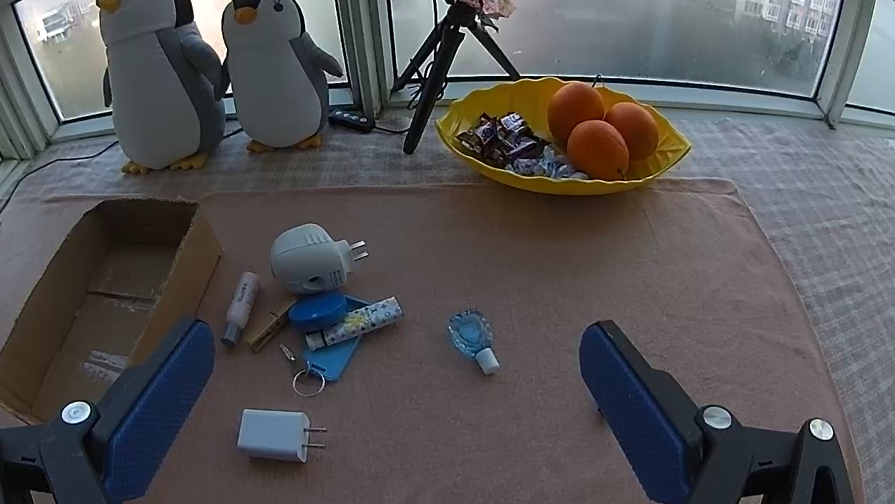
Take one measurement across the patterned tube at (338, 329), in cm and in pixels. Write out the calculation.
Physical size ≈ 8.2 cm
Edge pixels: (306, 342), (399, 306)
Size in pixels = √((399 − 306)² + (342 − 306)²) = 100 px
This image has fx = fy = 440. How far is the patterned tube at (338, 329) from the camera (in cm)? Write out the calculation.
Distance = focal length × physical size / size in pixels = 440 × 8.2 / 100 = 36.1 cm
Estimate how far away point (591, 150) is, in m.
0.429
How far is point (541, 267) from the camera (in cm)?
38.7
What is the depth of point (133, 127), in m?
0.528
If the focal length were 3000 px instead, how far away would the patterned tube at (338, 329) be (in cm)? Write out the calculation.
Distance = focal length × physical size / size in pixels = 3000 × 8.2 / 100 = 246.0 cm
